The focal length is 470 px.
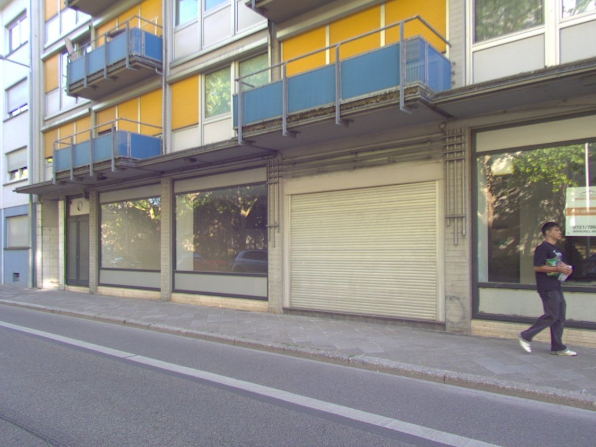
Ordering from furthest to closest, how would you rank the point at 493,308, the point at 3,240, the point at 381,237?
the point at 3,240, the point at 381,237, the point at 493,308

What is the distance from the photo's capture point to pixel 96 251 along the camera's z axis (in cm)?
1526

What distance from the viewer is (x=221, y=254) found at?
19.8 m

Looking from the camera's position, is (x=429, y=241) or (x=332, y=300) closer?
(x=429, y=241)

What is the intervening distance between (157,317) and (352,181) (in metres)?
5.17

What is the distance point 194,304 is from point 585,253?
1493cm

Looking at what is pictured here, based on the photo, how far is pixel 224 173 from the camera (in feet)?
38.2

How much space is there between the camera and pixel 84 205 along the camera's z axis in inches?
628

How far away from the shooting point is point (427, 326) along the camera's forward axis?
27.8ft

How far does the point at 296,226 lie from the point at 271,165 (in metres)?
1.45

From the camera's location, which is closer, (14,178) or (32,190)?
(32,190)

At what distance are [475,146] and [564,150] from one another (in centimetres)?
128

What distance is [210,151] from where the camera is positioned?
1046 cm

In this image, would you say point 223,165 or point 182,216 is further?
point 182,216

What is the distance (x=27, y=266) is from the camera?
1841 centimetres

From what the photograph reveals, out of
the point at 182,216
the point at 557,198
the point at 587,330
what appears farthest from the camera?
the point at 557,198

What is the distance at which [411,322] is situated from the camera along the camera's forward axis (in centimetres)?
864

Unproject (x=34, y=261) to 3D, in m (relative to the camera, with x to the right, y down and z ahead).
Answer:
(-10.45, 1.44, 17.91)

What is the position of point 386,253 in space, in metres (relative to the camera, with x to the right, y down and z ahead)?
(1.65, 0.56, 9.01)

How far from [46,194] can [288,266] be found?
38.9 ft

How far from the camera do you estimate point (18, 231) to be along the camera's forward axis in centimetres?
1935

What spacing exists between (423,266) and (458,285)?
2.34ft

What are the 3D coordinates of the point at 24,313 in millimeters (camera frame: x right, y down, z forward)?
(-7445, 2377, 12220)
